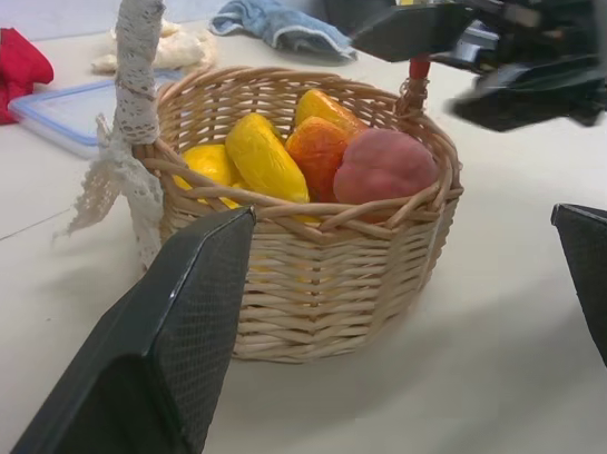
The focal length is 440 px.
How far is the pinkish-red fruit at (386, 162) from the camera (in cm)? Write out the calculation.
Physical size ≈ 6.0 cm
Opposite edges: (337, 170), (433, 156)
Size in pixels = √((433 - 337)² + (170 - 156)²) = 97 px
Depth = focal length · physical size / size in pixels = 440 · 6.0 / 97 = 27.2 cm
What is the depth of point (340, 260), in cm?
20.0
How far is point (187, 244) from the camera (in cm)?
7.4
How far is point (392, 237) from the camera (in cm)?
20.8
